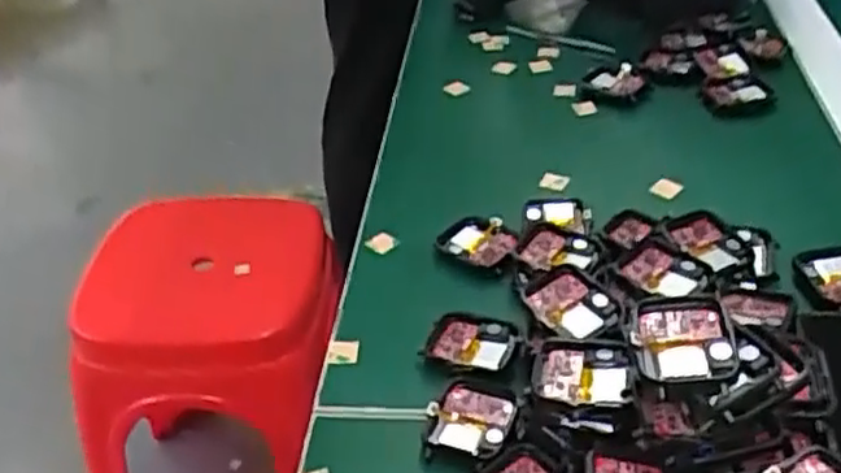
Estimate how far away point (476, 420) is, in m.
0.396
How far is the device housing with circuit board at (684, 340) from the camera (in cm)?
34.5
